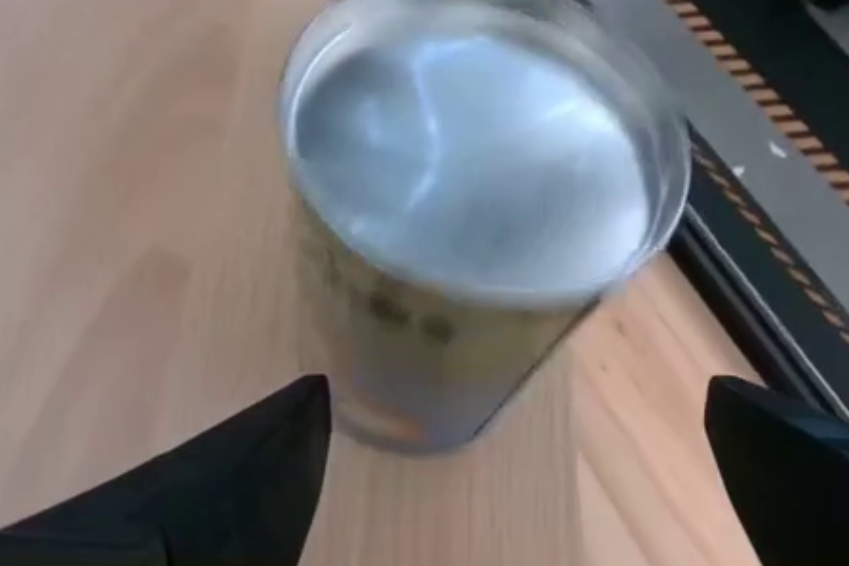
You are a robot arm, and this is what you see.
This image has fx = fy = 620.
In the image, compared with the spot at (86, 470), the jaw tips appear higher.
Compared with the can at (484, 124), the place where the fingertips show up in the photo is lower.
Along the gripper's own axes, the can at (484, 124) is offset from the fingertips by 1 cm left, 5 cm up and 1 cm forward.
